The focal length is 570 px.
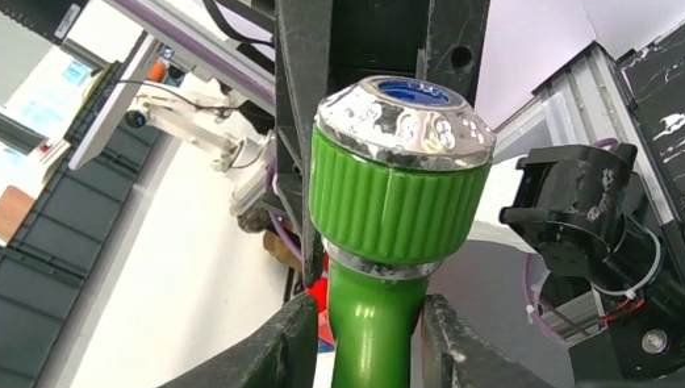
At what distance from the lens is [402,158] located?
10.7 centimetres

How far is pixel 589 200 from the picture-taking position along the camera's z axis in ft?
1.238

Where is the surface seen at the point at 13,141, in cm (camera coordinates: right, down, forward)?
(-139.4, -21.9, 258.4)

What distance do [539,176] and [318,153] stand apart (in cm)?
33.4

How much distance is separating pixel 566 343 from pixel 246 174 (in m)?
1.003

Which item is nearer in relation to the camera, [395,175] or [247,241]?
[395,175]

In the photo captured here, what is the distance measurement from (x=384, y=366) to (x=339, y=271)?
2.3 centimetres

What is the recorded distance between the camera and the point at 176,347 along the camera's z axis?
2.209 meters

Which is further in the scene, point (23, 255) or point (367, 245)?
point (23, 255)

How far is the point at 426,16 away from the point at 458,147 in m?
0.116

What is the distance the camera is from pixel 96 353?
2039 millimetres

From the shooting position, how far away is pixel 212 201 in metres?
2.685

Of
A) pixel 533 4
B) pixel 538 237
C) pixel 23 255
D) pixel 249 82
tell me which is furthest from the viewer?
pixel 23 255

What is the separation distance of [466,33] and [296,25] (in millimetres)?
57

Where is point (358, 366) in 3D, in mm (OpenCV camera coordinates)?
(4, 38, 124)

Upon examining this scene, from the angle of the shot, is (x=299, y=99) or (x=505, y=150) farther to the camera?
(x=505, y=150)

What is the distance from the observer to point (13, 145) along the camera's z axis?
2574mm

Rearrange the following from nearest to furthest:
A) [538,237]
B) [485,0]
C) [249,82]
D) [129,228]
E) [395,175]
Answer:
[395,175] < [485,0] < [538,237] < [249,82] < [129,228]

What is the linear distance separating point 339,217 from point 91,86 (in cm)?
304.7

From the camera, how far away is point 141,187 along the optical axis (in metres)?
2.521

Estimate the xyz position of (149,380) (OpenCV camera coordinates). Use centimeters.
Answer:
(-69.5, 67.8, 208.6)

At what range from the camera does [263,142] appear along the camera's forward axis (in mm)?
1349

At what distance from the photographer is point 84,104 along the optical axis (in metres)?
2.772
